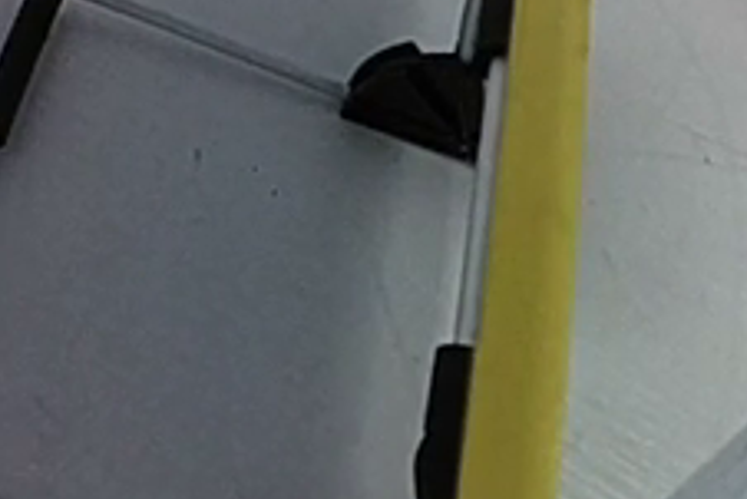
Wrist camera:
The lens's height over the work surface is 26.4 centimeters.
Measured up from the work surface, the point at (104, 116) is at 0.0 centimeters.
